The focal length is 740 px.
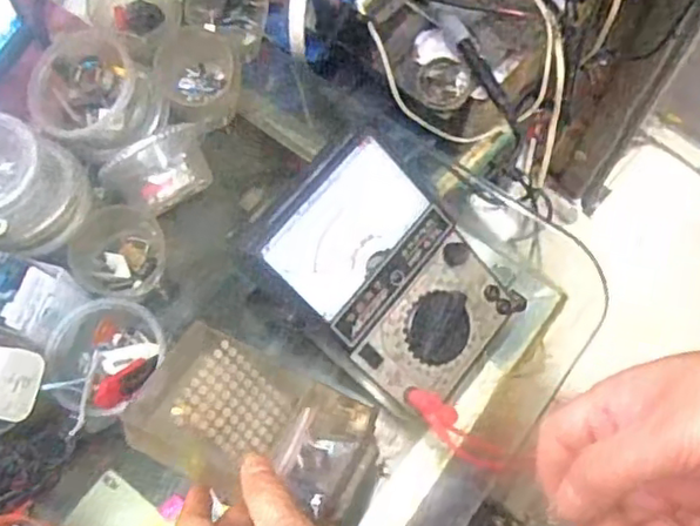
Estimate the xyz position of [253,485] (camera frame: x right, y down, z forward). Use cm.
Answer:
(-5.2, 12.0, 40.2)

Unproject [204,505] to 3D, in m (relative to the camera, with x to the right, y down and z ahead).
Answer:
(-0.082, 0.137, 0.422)

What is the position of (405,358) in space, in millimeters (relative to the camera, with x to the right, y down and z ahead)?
(35, 60, 469)

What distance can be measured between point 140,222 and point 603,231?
1.192 m

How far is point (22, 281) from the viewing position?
19.72 inches

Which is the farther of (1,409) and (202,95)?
(202,95)

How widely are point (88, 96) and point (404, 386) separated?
0.303 m

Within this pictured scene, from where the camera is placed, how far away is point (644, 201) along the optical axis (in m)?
1.546

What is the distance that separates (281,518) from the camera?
0.372 metres

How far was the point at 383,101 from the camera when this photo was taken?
69.5 cm

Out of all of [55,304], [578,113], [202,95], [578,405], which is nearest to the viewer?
[578,405]

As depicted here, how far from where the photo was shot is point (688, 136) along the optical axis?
5.435 ft

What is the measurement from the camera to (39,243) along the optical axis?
0.505 m

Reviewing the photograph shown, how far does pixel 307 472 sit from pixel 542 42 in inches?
17.54

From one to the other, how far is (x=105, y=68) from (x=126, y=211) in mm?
105

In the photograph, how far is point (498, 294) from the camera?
0.496 meters

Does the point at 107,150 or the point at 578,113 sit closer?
the point at 107,150

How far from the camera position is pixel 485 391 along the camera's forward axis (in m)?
0.534

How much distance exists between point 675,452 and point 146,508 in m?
0.357

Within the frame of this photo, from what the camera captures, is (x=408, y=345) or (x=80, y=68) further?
(x=80, y=68)

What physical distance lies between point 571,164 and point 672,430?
1.198m

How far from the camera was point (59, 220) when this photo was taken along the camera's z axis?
51.1 cm

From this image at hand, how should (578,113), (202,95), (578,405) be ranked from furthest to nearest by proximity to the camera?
(578,113)
(202,95)
(578,405)
